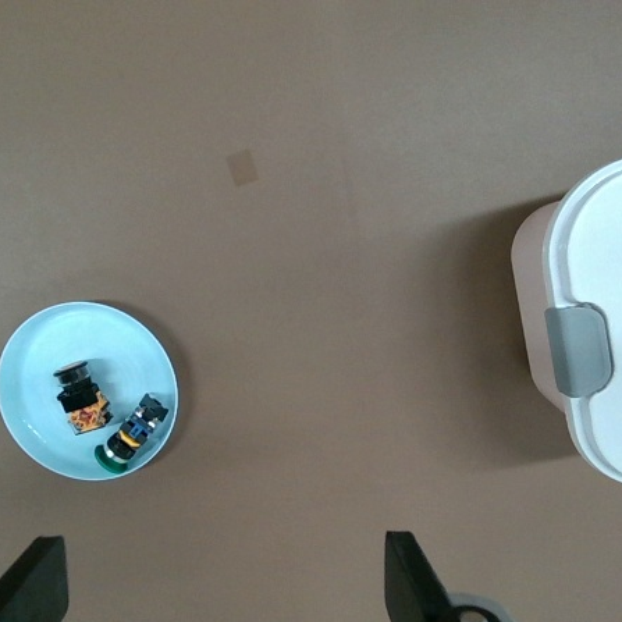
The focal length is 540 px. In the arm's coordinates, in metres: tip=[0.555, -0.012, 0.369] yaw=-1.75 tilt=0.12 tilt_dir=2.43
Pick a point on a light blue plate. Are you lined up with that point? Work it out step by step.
Light blue plate: at (130, 368)
Going straight down, the gripper lands at: (275, 329)
Offset right in the picture: about -0.149 m
Offset up in the picture: about -0.037 m
Picture right, in the arm's axes = (cos(yaw), sin(yaw)) = (cos(-1.75), sin(-1.75)) = (-0.178, -0.984)
Picture up, in the arm's axes = (-sin(yaw), cos(yaw)) = (0.984, -0.178)
Move = offset right * picture right + offset up * picture up = -0.149 * (-0.178, -0.984) + (-0.037) * (0.984, -0.178) = (-0.010, 0.153) m
New position = tip + move = (0.555, -0.012) + (-0.010, 0.153) = (0.545, 0.141) m
Length of the move = sqrt((-0.010)^2 + 0.153^2) = 0.153 m
Lined up (within 0.02 m)? 0.153 >= 0.02, so no
